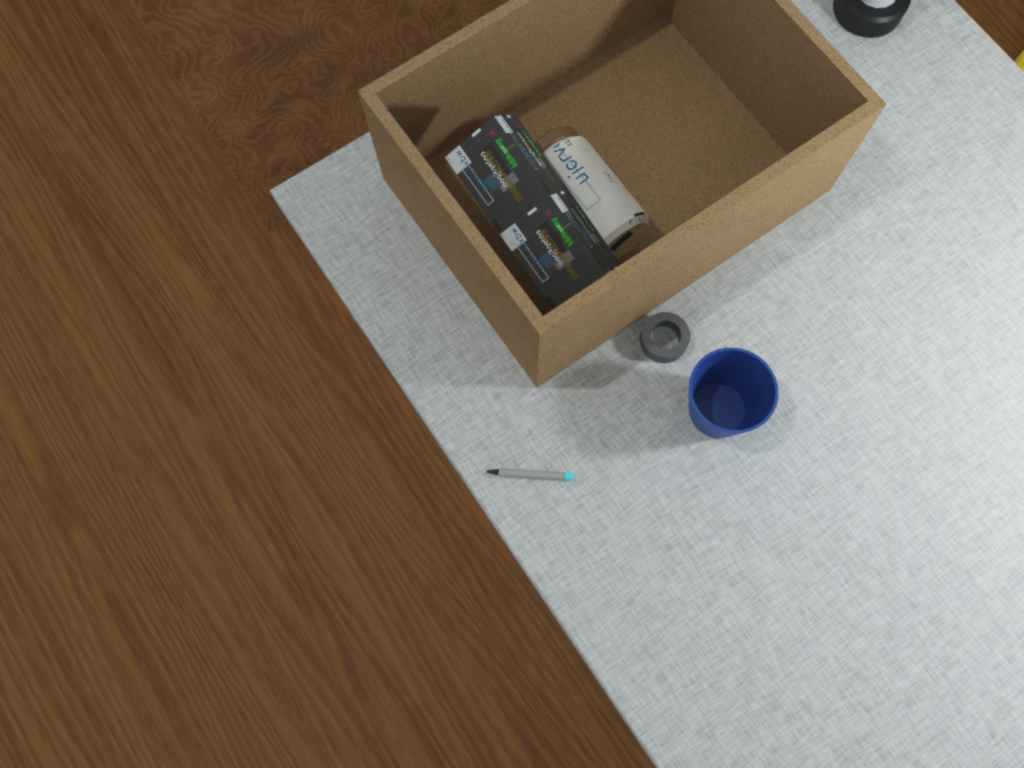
depth reading for pixel x=451, y=18: 1589 mm
the box @ x=532, y=209 camera distance: 892 mm
measured depth of the cup @ x=731, y=392: 976 mm
camera depth of the pen @ x=531, y=474: 950 mm
farther from lens, pixel x=174, y=751 or pixel x=612, y=126: pixel x=174, y=751
closer: pixel x=578, y=258 or pixel x=251, y=532: pixel x=578, y=258
pixel x=492, y=245 camera range: 1027 mm
distance from camera to pixel x=888, y=347: 992 mm
